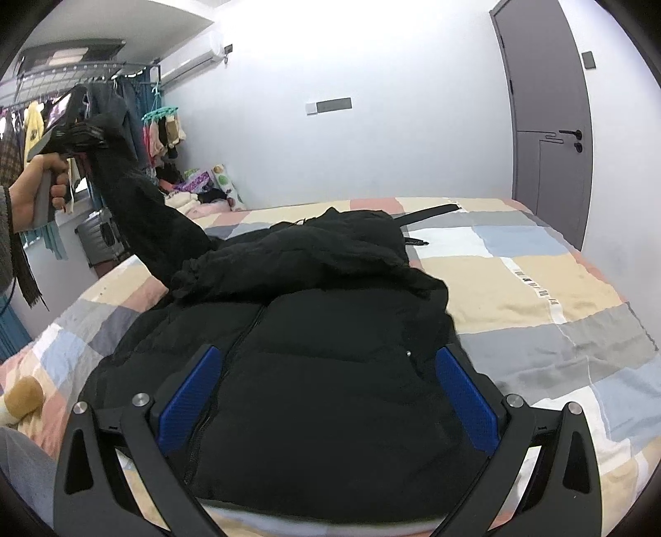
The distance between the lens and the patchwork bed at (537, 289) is 0.35 m.
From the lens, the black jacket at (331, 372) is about 0.24 m away.
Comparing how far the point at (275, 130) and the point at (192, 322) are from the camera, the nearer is the point at (192, 322).
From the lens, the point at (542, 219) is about 1.14 m away.
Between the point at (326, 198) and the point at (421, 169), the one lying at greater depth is the point at (326, 198).
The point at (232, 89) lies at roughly 1.57 m from the camera.
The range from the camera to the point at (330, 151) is 1.73 m.
